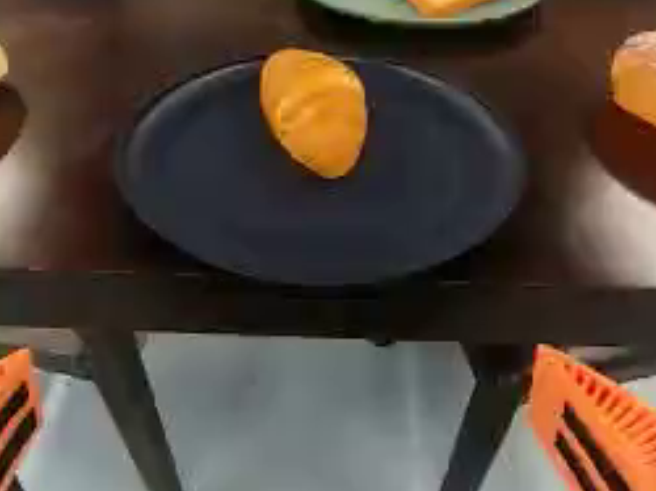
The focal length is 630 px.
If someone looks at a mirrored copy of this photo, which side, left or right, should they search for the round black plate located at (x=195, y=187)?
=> right
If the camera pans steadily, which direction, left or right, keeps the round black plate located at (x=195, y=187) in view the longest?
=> left
